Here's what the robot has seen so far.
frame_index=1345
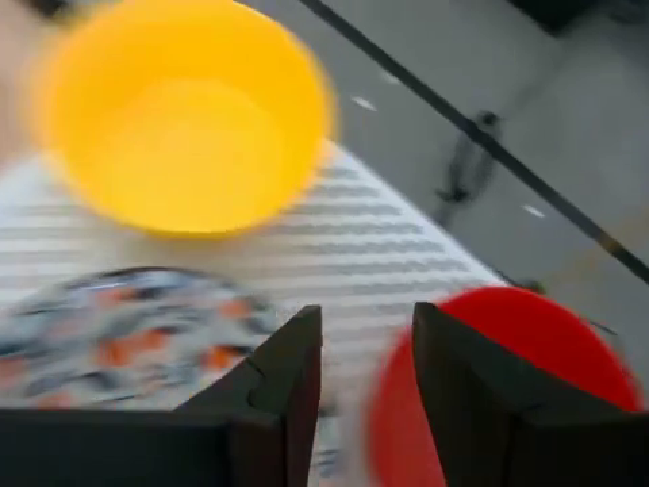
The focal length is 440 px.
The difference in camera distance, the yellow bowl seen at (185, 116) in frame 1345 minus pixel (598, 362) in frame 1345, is 1.4 in.
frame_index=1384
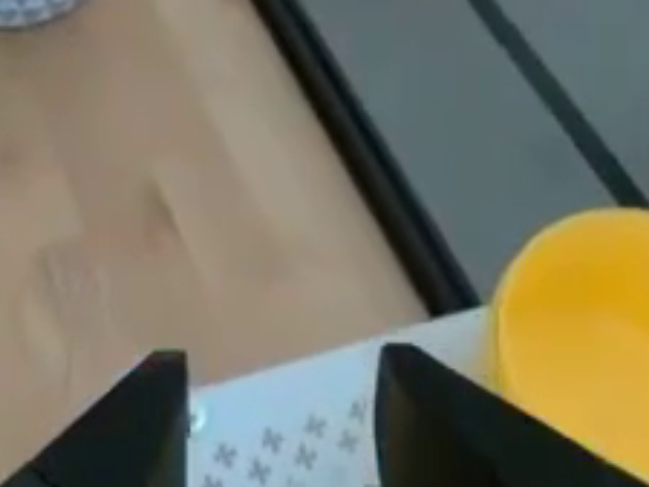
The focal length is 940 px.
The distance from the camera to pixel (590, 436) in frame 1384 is 12.4 in.
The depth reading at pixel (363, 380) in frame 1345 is 8.1 in.
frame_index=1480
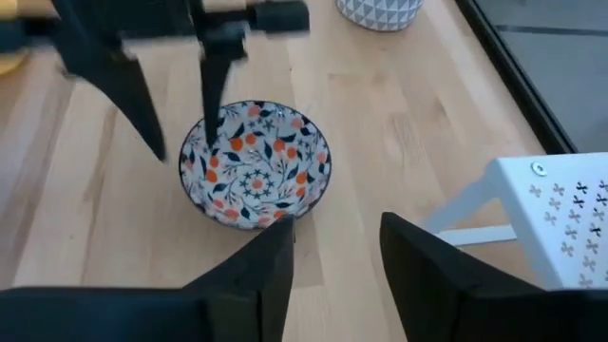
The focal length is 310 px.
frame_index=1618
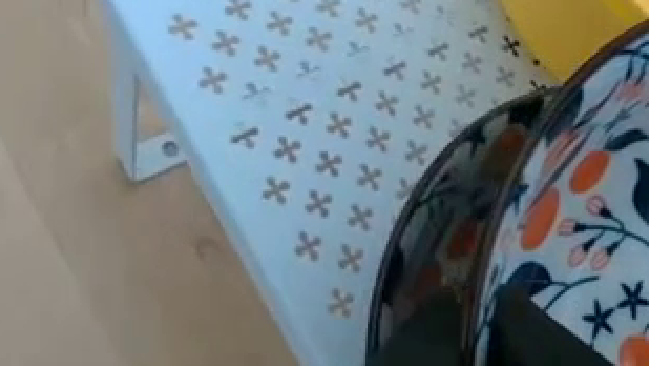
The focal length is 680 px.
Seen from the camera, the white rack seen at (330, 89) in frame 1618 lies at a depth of 7.2 in.
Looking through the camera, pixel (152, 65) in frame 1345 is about 8.3 in away.
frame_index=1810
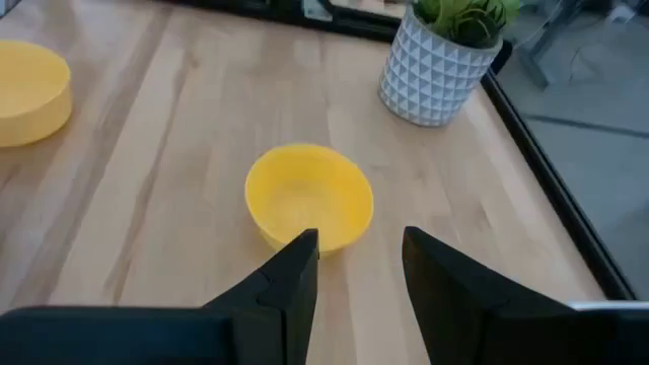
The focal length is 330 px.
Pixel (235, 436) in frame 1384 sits 11.2 in from the camera.
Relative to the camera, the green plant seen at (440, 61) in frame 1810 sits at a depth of 15.7 in.
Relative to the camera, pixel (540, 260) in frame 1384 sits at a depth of 11.8 in.
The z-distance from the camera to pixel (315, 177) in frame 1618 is 6.9 in.
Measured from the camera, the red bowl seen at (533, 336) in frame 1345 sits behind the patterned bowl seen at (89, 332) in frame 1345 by 1.3 in.
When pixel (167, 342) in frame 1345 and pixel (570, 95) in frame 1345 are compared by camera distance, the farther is pixel (570, 95) in frame 1345.
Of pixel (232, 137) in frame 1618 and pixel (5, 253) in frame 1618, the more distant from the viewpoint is pixel (5, 253) in frame 1618.
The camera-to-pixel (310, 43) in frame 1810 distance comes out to 21.4 in.
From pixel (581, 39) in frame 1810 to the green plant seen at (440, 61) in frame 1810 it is 163.9 in.
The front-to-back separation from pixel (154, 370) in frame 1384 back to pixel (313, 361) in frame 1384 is 8.3 in.
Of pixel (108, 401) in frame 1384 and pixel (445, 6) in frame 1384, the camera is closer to pixel (108, 401) in frame 1384.
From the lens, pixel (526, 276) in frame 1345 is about 57.4 in away.
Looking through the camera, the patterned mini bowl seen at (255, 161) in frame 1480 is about 11.6 in away.
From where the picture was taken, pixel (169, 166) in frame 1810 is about 13.2 in away.
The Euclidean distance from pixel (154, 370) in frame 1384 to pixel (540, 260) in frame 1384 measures 8.7 in.
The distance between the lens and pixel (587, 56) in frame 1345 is 77.9 in.
